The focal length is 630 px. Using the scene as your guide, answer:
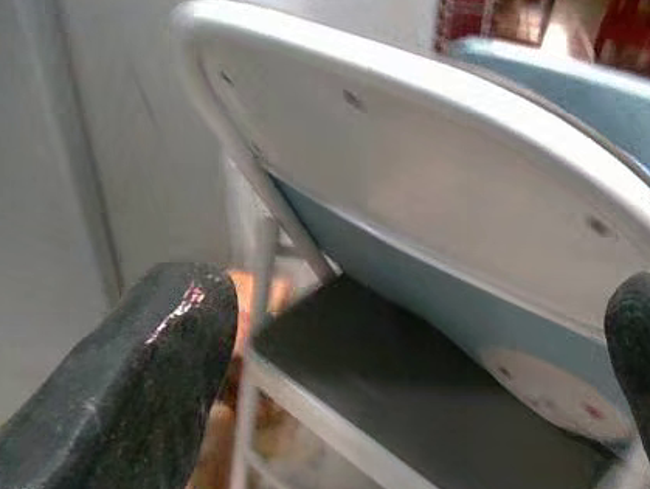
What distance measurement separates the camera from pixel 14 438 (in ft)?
0.198

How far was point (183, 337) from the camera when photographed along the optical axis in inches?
3.24

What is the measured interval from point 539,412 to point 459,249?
0.789ft

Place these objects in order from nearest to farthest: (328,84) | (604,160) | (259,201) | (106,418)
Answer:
(106,418)
(604,160)
(328,84)
(259,201)

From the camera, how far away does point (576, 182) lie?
27.0 centimetres

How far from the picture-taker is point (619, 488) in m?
0.468

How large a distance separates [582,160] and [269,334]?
1.543ft

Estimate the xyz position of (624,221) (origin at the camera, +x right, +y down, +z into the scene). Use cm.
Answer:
(13.0, -1.0, 26.5)

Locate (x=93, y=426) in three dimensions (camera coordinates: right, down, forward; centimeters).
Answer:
(-2.3, 1.8, 6.2)

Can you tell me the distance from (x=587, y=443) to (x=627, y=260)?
324mm

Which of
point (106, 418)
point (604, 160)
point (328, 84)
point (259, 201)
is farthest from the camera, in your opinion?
point (259, 201)

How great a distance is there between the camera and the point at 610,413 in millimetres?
464

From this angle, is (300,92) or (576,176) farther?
(300,92)

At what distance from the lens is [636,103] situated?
62.7cm

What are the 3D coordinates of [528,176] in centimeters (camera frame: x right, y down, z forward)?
(9.7, -3.2, 29.4)

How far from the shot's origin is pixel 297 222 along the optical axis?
0.669m

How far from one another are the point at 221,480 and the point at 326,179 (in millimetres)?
533

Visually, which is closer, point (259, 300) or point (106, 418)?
point (106, 418)

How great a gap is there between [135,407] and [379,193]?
0.371 m

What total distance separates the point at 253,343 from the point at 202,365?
592 millimetres

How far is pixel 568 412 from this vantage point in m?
0.518

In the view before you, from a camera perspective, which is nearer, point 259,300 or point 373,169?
point 373,169

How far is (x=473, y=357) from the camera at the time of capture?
610 millimetres
